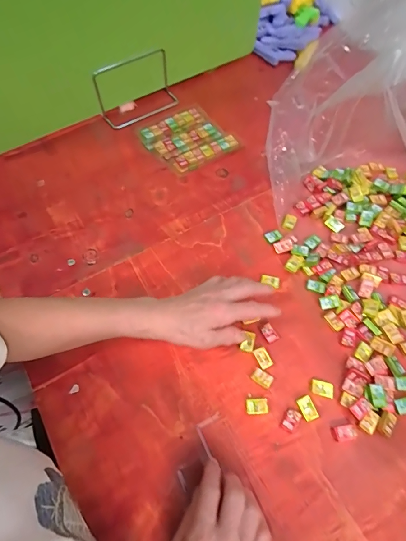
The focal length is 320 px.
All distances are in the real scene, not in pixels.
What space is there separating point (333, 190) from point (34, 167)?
0.526 metres

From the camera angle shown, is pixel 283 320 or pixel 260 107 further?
pixel 260 107

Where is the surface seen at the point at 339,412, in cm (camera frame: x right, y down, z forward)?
(16.7, 17.4, 39.8)

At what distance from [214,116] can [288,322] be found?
20.21 inches

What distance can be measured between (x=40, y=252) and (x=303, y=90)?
49.7cm

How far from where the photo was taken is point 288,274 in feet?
1.604

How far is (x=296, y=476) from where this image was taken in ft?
1.209

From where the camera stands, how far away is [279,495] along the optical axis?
35.9cm

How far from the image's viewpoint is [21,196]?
56.1 cm

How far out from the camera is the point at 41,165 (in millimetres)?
587

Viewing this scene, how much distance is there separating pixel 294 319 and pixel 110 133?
0.485 meters

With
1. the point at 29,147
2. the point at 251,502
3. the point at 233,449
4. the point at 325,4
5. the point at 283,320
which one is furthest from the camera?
the point at 325,4

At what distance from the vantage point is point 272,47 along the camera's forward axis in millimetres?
760

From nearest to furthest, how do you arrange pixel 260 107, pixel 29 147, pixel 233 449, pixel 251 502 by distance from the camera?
pixel 251 502
pixel 233 449
pixel 29 147
pixel 260 107

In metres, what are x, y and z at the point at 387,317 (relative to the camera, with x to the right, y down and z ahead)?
(0.251, 0.064, 0.443)

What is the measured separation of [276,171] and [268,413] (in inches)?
14.19

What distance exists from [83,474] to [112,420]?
0.202 feet

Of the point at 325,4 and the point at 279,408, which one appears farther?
the point at 325,4

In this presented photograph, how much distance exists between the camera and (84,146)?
61.2 cm

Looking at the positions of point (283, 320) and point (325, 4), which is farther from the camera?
point (325, 4)

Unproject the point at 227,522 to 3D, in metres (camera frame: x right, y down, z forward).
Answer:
(0.022, 0.234, 0.301)

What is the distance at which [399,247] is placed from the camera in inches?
19.99

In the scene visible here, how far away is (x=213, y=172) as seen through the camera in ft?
1.904
